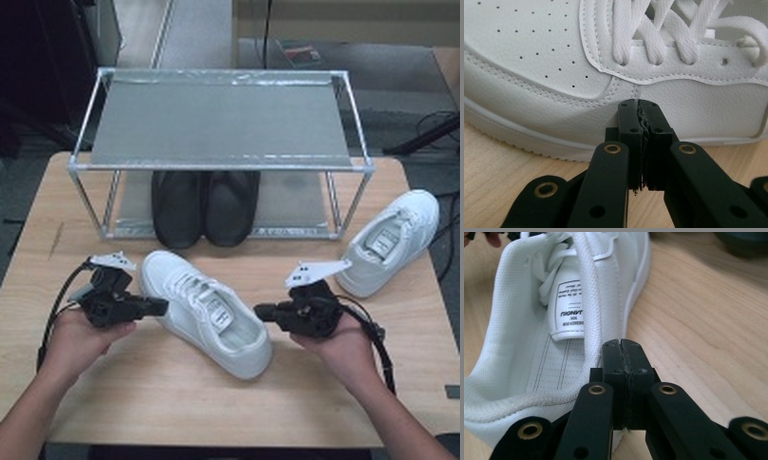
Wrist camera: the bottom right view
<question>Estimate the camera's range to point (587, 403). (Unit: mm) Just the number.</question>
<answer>65</answer>
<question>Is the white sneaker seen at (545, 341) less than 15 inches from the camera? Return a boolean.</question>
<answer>True</answer>
